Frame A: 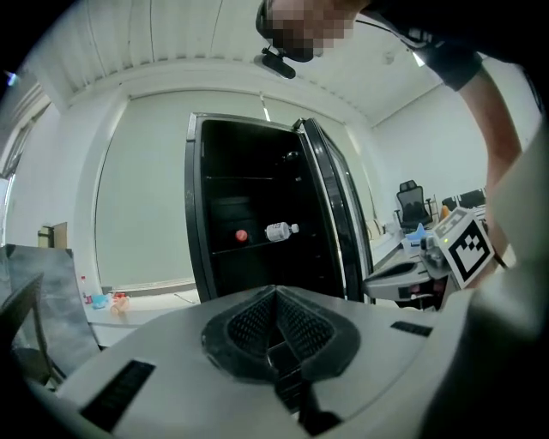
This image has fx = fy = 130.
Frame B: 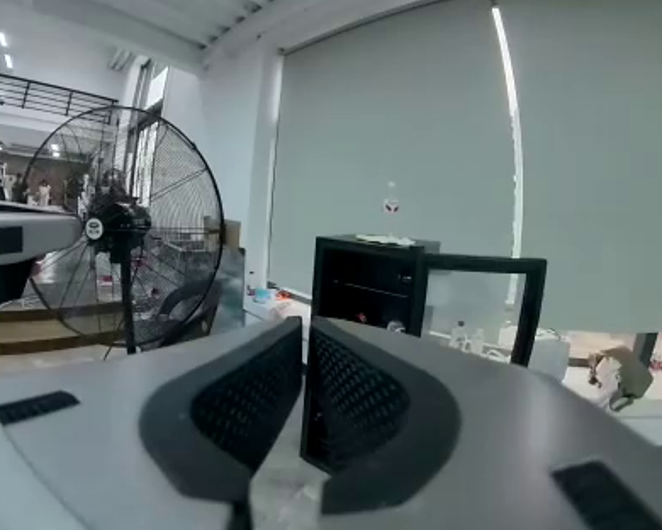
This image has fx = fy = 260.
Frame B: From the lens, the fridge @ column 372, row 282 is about 3.1 feet away.
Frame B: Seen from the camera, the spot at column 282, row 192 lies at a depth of 6.6 feet.
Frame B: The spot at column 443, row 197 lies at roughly 4.4 feet from the camera.
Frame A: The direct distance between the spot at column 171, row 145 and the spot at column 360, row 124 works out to 10.7 feet.
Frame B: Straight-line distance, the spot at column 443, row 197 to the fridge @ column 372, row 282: 2.4 feet.
